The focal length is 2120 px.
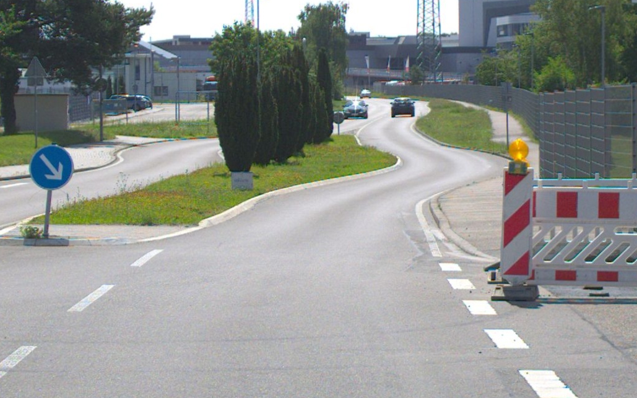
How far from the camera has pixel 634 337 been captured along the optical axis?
1640 cm

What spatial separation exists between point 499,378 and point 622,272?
23.3 feet

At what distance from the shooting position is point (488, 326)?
17194mm

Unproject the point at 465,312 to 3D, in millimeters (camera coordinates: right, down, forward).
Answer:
(1276, 981, 18483)

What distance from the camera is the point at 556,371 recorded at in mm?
14021

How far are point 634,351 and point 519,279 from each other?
688 centimetres

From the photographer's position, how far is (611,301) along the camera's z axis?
20277mm

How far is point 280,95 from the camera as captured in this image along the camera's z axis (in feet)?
203

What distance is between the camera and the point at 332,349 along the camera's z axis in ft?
50.4

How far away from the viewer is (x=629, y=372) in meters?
14.1

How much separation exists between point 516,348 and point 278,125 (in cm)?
4000

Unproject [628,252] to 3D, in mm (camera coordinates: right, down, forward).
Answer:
(3596, 620, 24620)

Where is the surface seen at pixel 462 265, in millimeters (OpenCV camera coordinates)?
(1697, 771, 24989)

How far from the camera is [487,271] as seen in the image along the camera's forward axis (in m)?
24.0

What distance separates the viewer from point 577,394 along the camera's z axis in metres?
12.9
